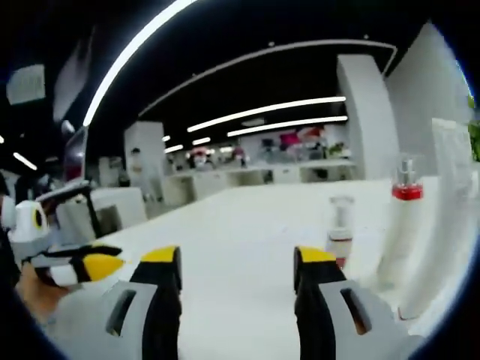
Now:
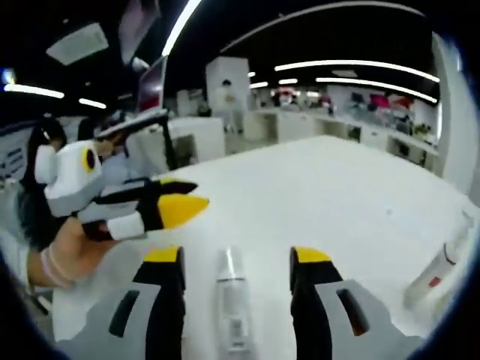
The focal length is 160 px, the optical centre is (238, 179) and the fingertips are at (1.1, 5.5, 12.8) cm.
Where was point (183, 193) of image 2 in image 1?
[108, 254]
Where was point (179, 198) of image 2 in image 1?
[101, 257]
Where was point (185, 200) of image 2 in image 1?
[105, 259]
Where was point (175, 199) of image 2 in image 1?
[98, 258]
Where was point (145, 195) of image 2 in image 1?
[77, 253]
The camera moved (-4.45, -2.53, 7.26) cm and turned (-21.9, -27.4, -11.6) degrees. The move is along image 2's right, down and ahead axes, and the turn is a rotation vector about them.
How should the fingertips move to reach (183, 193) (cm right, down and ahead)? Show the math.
Same point in image 1: (108, 254)
Lens distortion: too large to triangulate
Depth by eye ~ 20.3 cm
Right of the camera ~ -7.4 cm
Down from the camera ~ 1.9 cm
From the fingertips = (right, down, depth) - fingertips = (-7.4, 1.9, 20.3) - (1.1, 5.5, 12.8) = (-8.5, -3.6, 7.5) cm
Would closing now pinch that exact spot? no
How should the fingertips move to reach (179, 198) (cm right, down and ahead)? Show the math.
Same point in image 1: (101, 257)
Lens distortion: too large to triangulate
Depth by eye ~ 13.6 cm
Right of the camera ~ -5.3 cm
Down from the camera ~ 1.7 cm
From the fingertips = (right, down, depth) - fingertips = (-5.3, 1.7, 13.6) - (1.1, 5.5, 12.8) = (-6.4, -3.8, 0.8) cm
Would closing now pinch that exact spot? no
